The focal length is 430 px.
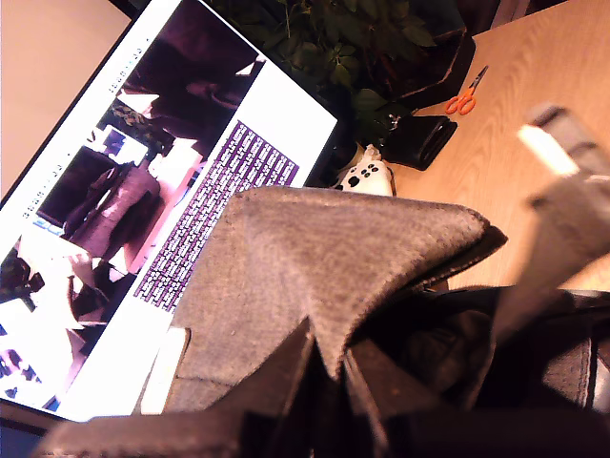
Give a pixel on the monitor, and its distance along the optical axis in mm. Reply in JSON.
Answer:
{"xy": [144, 191], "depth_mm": 536}

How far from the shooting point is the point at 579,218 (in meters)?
0.14

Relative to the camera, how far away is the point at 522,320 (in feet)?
0.55

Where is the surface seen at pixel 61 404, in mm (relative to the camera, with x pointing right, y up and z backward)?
(-287, -195, -496)

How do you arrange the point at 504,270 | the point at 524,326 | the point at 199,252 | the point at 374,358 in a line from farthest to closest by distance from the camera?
the point at 199,252 > the point at 504,270 > the point at 524,326 > the point at 374,358

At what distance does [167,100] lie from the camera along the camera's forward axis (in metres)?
0.55

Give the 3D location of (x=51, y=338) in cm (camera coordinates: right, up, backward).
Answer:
(-29.3, -11.7, -48.9)

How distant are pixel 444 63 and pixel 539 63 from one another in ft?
0.47

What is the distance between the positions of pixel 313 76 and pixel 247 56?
0.397 ft

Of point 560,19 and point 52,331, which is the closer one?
point 52,331

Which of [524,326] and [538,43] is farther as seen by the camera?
[538,43]

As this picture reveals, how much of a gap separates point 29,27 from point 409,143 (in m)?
0.52

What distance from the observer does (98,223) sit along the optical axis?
0.51 metres

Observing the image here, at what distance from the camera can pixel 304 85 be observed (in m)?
0.65

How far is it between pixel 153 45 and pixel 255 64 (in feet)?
0.45

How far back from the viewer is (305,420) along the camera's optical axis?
10.3cm

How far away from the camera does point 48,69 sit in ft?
1.65

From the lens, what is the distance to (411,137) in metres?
0.69
